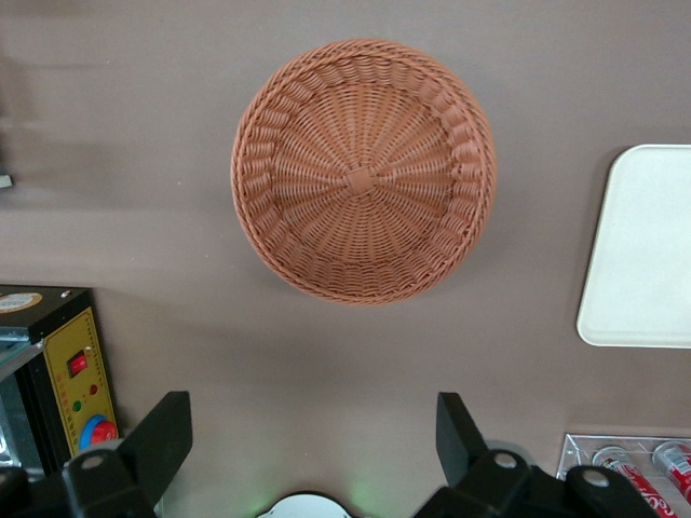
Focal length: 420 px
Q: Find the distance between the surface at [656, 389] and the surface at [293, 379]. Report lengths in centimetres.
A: The straight-line distance between the surface at [656, 389] and the surface at [293, 379] is 52.9 cm.
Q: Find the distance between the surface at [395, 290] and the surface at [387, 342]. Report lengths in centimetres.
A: The straight-line distance between the surface at [395, 290] and the surface at [387, 342] is 11.4 cm.
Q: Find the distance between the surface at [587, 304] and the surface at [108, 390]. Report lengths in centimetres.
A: The straight-line distance between the surface at [587, 304] and the surface at [108, 390] is 69.8 cm.
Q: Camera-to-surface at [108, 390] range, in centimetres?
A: From where the picture was taken, the surface at [108, 390] is about 62.6 cm away.
